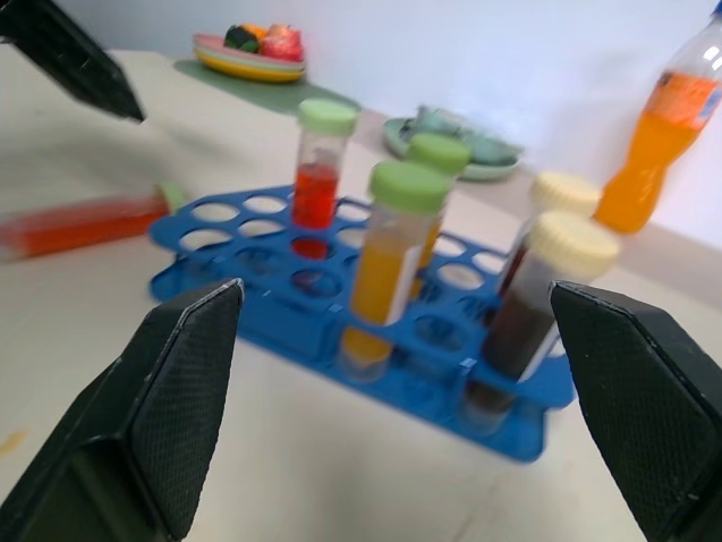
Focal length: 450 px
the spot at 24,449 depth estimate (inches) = 7.0
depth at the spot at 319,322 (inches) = 8.7
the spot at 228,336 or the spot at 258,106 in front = spot at 228,336
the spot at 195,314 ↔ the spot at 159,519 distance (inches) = 1.2
